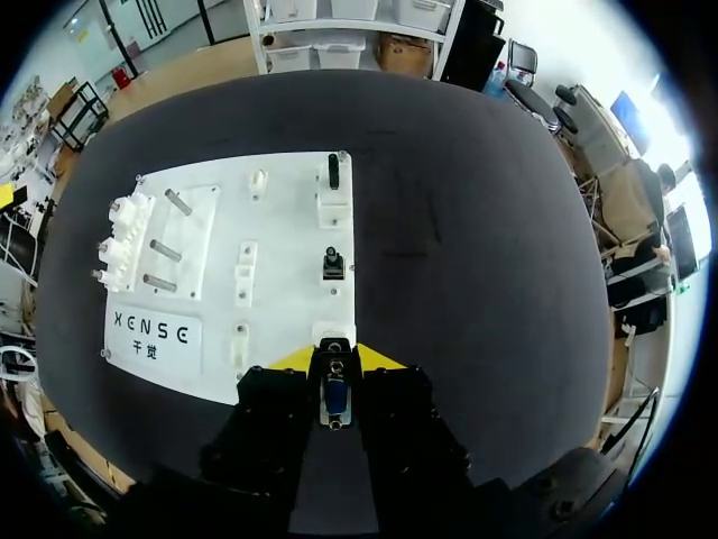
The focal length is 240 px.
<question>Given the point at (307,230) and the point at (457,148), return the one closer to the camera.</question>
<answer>The point at (307,230).</answer>
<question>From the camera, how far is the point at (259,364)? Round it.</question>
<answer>18 cm.</answer>
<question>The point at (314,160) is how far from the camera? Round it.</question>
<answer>23 cm.</answer>
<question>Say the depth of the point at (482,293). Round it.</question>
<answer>21 cm.</answer>
